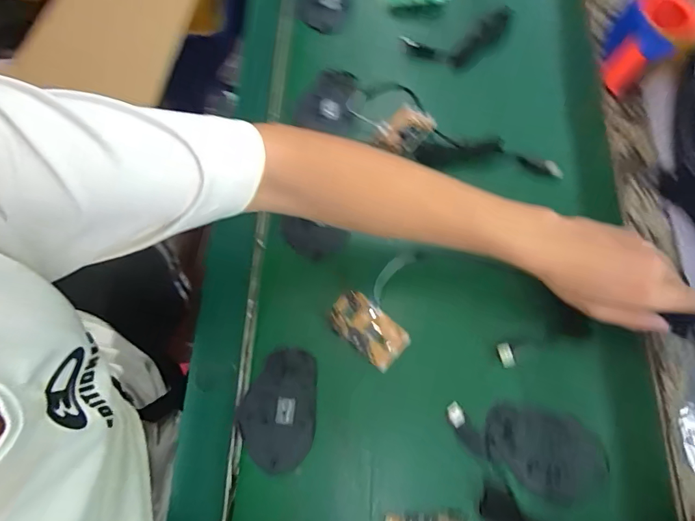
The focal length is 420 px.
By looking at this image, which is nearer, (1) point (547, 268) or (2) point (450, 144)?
(1) point (547, 268)

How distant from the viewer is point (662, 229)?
1.478 ft

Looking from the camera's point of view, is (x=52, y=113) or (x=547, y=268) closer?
(x=52, y=113)

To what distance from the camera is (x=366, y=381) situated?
500mm

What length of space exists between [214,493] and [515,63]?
2.203 ft

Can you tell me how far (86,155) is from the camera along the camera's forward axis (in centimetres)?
25.2

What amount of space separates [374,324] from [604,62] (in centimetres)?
45.1

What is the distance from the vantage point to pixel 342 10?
0.58 m

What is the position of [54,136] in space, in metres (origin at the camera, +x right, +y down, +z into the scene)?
(-0.165, -0.070, 0.244)

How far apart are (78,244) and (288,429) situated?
241 mm

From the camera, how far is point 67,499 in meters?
0.25

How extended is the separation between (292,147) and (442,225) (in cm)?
13.6

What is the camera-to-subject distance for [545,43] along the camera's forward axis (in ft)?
1.92

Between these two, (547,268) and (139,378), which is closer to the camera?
(547,268)

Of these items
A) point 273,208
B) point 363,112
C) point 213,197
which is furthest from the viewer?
point 363,112

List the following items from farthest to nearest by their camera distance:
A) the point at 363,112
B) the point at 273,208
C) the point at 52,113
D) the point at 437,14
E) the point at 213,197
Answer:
the point at 437,14 → the point at 363,112 → the point at 273,208 → the point at 213,197 → the point at 52,113

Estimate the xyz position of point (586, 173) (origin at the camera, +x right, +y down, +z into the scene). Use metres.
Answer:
(0.353, -0.128, 0.597)

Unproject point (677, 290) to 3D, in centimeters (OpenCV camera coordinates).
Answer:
(27.0, 2.4, 32.7)

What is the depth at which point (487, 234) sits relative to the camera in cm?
34.5

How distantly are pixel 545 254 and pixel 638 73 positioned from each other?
0.33 m

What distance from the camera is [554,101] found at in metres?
0.60

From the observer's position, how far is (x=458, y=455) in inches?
16.45

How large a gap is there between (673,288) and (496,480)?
0.748ft
